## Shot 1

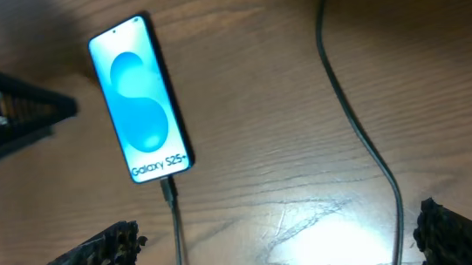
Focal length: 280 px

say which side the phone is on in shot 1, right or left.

left

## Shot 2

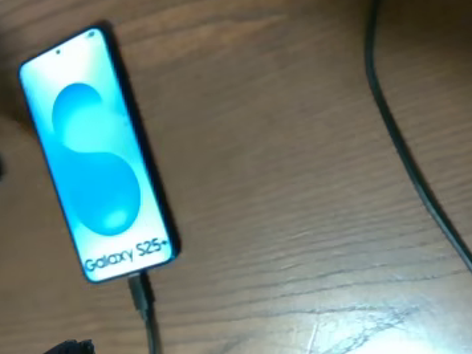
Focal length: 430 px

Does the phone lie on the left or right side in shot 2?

left

